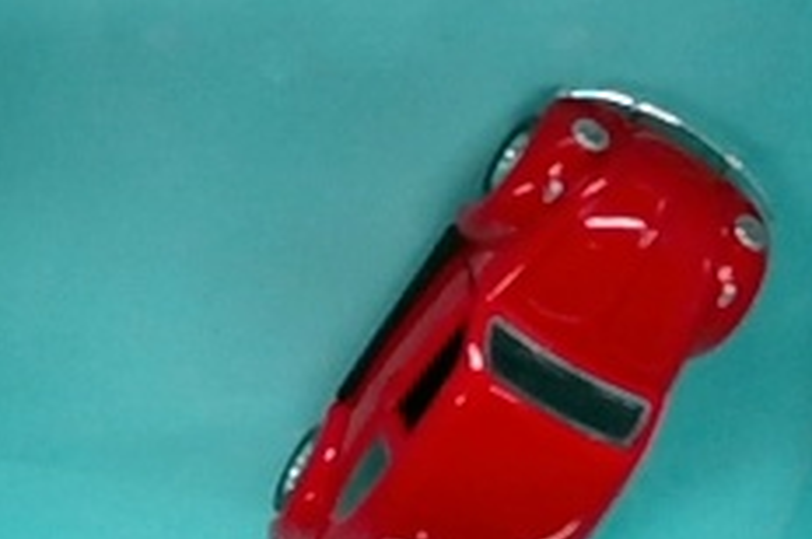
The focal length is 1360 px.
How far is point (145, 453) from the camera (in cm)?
25.9
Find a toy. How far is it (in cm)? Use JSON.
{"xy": [526, 383], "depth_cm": 22.1}
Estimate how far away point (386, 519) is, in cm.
22.9
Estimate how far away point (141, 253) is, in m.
0.245
